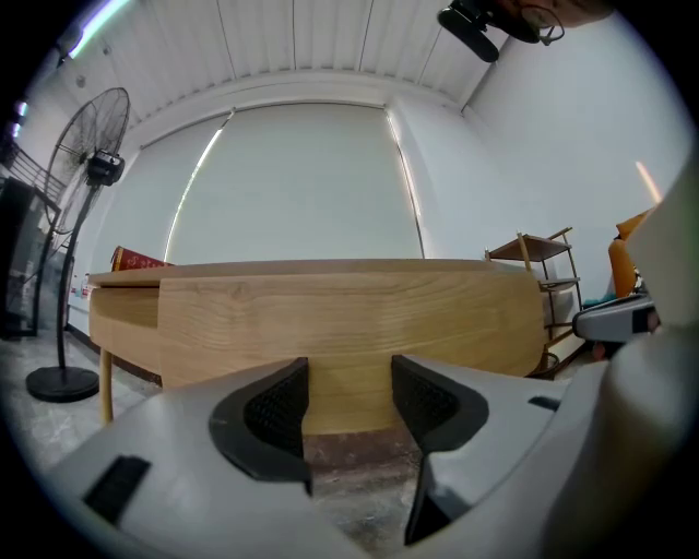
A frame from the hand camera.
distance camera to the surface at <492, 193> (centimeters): 100.4
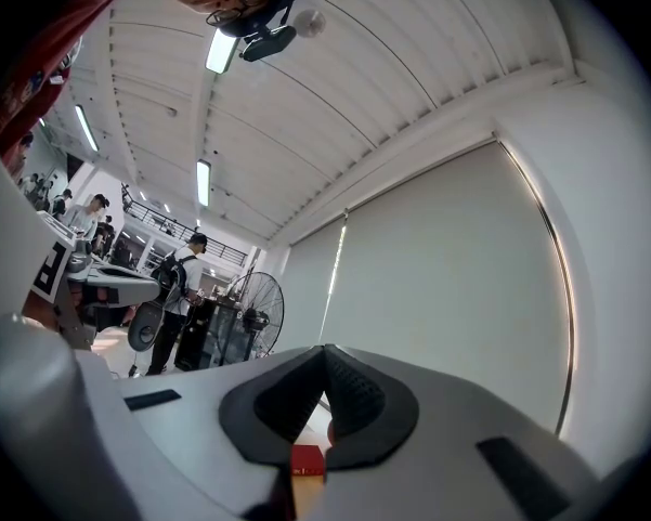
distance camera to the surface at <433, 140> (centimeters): 108.1
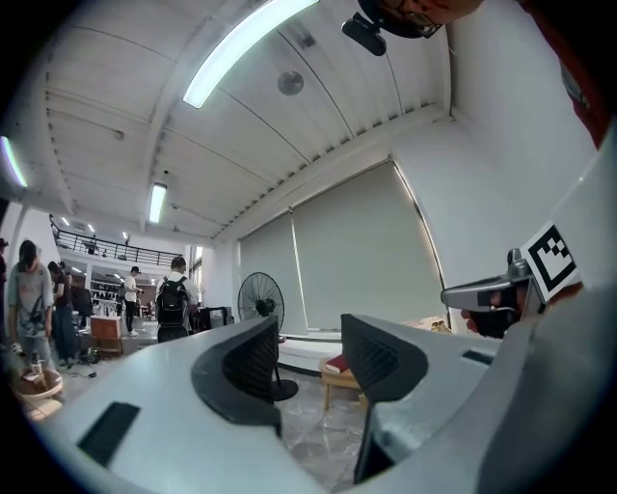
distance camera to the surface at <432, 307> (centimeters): 118.0
